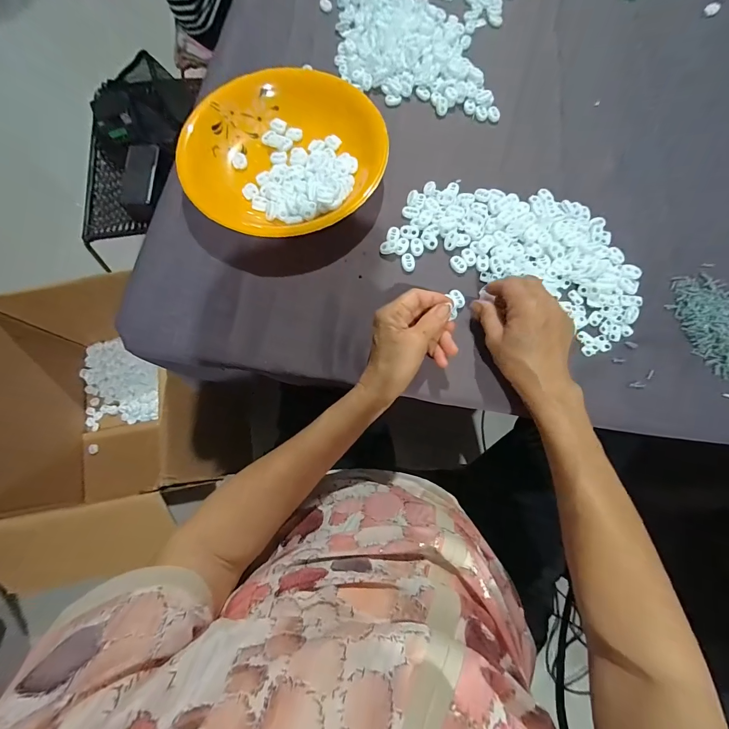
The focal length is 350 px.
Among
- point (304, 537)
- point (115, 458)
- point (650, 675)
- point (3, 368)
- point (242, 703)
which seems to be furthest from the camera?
point (115, 458)

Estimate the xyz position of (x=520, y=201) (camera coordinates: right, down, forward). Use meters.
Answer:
(0.189, -0.197, 0.417)

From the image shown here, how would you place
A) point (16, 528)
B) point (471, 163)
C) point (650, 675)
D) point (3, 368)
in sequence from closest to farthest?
point (650, 675) → point (471, 163) → point (3, 368) → point (16, 528)

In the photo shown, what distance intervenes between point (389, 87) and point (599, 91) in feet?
0.972

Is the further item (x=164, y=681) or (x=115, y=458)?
(x=115, y=458)

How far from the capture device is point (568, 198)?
0.429 meters

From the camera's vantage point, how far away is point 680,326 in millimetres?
384

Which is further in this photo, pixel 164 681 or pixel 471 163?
pixel 471 163

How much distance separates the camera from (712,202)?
430mm

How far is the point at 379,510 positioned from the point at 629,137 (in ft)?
1.890

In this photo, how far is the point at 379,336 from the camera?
12.71 inches

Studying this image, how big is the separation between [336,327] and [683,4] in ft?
2.467

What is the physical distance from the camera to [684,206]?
1.405 feet

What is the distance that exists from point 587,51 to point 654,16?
5.87 inches

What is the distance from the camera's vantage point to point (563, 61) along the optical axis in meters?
0.497

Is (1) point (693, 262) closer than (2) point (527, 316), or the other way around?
(2) point (527, 316)

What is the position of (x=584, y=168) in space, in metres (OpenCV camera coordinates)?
(0.283, -0.252, 0.443)

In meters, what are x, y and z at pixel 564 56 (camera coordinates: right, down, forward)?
(0.289, -0.444, 0.499)

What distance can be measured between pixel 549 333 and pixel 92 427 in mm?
1058

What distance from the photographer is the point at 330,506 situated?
35.4 centimetres

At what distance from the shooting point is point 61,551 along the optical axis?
0.824m

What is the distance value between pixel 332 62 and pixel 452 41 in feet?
0.571

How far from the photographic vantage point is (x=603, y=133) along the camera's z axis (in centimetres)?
46.3
